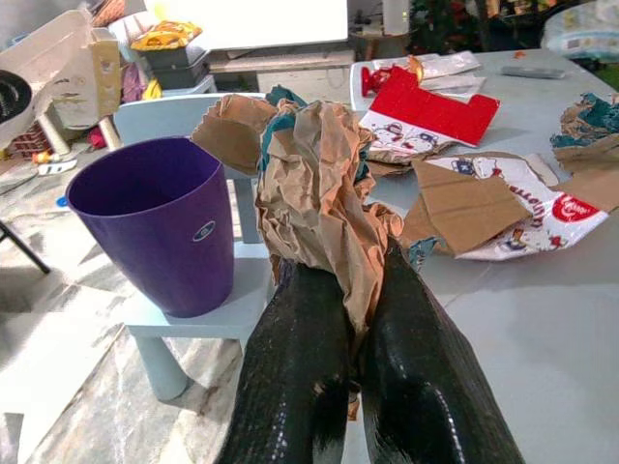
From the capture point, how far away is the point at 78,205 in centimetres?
70.6

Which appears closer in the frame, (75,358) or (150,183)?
(150,183)

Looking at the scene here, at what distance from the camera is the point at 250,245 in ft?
3.219

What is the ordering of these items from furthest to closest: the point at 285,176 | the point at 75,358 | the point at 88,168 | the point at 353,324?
the point at 75,358, the point at 88,168, the point at 285,176, the point at 353,324

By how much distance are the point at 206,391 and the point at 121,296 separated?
0.502m

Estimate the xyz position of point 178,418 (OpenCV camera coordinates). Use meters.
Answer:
(-0.308, 0.467, 0.947)

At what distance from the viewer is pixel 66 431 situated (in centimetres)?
95.4

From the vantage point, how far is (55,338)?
118.6cm

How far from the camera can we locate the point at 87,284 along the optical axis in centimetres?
135.8

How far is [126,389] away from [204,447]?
28.4 centimetres

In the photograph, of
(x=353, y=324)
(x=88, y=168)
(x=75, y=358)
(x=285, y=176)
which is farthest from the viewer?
(x=75, y=358)

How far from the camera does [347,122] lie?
0.084 meters

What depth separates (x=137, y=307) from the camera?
2.827ft

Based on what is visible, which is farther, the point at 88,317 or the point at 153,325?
the point at 88,317

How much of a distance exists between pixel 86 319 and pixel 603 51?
2006 mm

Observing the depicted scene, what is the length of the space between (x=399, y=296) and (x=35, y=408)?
1.269 meters

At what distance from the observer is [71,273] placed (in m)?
1.421

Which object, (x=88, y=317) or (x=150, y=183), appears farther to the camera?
(x=88, y=317)

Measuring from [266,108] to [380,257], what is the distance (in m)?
0.061

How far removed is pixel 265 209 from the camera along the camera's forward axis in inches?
3.42

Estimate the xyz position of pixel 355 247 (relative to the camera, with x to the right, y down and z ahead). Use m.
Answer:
(0.008, 0.004, 0.067)

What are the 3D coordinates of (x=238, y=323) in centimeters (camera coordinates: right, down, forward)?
(-14.2, 20.7, 82.5)

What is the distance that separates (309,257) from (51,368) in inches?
51.58
